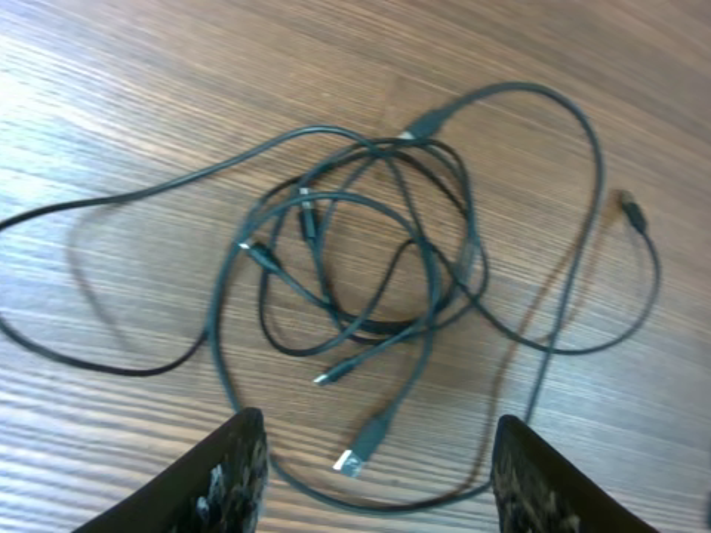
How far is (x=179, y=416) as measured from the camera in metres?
0.267

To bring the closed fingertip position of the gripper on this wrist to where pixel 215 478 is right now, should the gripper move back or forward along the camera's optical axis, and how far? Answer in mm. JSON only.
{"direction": "back", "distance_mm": 26}

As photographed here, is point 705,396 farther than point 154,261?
Yes

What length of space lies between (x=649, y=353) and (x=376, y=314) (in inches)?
8.55

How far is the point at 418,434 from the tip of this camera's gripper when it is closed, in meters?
0.220

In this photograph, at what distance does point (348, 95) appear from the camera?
0.962 feet

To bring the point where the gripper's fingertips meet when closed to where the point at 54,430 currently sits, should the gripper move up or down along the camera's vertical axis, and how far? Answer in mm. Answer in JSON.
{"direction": "down", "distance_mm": 49}

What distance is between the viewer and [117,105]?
0.860 ft

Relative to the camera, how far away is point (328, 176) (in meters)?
0.289

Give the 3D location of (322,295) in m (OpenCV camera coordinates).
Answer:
(-0.019, 0.017, 0.287)

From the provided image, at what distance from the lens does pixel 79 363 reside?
0.256m

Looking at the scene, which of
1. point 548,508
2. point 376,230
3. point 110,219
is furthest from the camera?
point 376,230

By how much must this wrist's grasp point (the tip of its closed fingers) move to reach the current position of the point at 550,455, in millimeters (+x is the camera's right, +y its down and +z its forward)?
(25, -4, -22)

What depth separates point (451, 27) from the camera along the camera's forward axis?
12.24 inches

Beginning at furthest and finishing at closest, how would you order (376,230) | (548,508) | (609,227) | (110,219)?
(609,227) → (376,230) → (110,219) → (548,508)

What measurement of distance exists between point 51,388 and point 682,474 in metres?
0.431

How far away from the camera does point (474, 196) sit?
313 mm

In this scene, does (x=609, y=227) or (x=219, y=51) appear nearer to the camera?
(x=219, y=51)

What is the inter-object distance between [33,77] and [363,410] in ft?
0.828

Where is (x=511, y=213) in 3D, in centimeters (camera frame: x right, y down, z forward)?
(10.6, -3.6, 31.9)

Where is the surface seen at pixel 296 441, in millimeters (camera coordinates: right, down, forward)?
(-34, 102, 282)

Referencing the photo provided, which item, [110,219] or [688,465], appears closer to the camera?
[110,219]

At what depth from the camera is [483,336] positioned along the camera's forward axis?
0.312 metres

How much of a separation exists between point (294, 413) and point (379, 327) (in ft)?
0.233

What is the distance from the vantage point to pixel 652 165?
350 millimetres

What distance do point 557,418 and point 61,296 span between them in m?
0.313
